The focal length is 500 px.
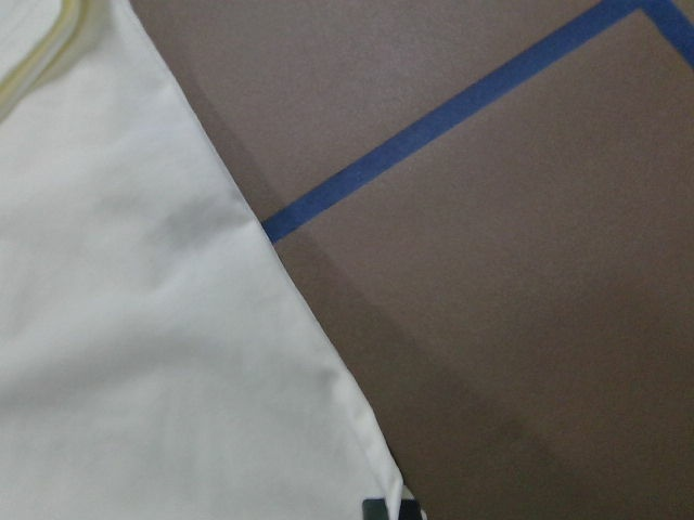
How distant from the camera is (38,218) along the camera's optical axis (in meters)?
0.221

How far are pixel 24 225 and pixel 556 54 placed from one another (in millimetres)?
233

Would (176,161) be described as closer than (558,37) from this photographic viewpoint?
No

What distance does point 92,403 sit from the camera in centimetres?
19.4

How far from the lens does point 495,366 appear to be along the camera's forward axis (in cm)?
17.4

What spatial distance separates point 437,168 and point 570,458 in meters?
0.111

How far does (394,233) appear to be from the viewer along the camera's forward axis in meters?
0.189

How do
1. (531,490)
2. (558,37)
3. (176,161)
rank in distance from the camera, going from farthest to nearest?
1. (176,161)
2. (558,37)
3. (531,490)

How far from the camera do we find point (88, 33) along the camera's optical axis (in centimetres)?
23.0

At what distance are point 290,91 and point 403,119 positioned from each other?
0.049 meters

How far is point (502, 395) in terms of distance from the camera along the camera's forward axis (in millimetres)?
172

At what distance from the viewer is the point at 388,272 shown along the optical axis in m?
0.187

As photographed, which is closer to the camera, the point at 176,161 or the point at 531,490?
the point at 531,490

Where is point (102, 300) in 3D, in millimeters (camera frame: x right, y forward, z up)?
(-99, 203, -17)

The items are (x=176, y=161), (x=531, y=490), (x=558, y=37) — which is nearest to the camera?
(x=531, y=490)

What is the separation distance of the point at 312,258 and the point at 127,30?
0.452 ft

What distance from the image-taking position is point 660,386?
6.46 inches

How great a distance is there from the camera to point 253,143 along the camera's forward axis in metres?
0.207

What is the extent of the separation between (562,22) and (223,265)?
157 millimetres

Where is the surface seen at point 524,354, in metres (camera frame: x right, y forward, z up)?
(0.061, 0.173, -0.033)

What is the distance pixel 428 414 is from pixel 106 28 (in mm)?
218

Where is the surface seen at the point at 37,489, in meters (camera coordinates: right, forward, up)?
(-0.124, 0.198, -0.092)
